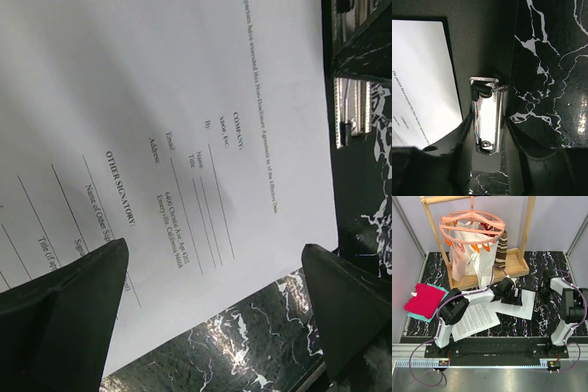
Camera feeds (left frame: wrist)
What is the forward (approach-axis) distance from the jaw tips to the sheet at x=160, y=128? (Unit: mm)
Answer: Estimated 49 millimetres.
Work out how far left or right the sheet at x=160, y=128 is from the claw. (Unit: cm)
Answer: Just about 2.7 centimetres to the left.
